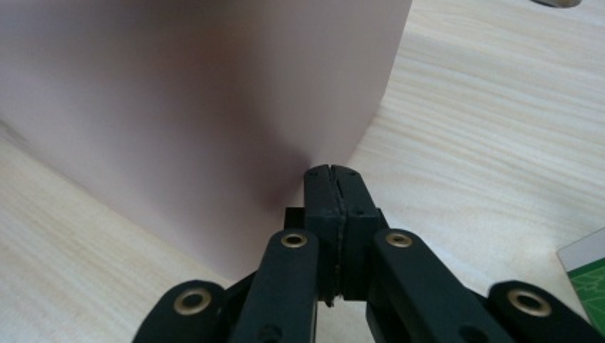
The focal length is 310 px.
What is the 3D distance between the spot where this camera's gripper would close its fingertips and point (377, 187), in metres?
0.061

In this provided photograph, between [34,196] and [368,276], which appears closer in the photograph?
[368,276]

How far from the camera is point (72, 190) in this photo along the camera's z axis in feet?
0.532

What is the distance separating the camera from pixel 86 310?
13.1 centimetres

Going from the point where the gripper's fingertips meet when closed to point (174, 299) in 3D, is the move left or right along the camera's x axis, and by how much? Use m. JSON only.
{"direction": "left", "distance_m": 0.033}

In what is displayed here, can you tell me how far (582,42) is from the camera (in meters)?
0.236

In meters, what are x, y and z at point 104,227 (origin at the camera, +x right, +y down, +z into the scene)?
(-0.097, 0.028, 0.152)

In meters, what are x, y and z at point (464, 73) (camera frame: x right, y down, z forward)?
(0.115, -0.069, 0.217)

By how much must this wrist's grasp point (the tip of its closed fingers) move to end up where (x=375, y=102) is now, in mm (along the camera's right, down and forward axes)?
(35, -49, 68)

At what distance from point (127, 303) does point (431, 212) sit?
0.484ft

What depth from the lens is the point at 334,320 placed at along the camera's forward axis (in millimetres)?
129

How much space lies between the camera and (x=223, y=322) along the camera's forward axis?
0.057 m

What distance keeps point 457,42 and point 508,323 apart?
9.42 inches

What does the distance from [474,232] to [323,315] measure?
0.276ft

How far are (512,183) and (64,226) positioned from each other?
23.3 cm

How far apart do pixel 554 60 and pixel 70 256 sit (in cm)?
32.7

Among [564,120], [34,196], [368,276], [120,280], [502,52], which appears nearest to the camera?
[368,276]

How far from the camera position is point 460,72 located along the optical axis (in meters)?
0.217

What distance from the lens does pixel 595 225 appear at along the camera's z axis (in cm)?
15.2

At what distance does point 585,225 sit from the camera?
152 millimetres

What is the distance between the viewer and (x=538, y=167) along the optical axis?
171 millimetres

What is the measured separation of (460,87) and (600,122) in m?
0.084

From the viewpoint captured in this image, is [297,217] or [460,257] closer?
[297,217]

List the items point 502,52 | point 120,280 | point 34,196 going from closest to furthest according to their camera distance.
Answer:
point 120,280
point 34,196
point 502,52

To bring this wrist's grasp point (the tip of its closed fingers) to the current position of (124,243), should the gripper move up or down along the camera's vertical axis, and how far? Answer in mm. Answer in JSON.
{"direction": "down", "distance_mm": 26}

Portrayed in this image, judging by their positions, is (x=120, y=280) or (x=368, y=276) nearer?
(x=368, y=276)

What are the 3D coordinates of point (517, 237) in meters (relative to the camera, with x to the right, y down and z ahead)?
(0.105, 0.032, 0.149)
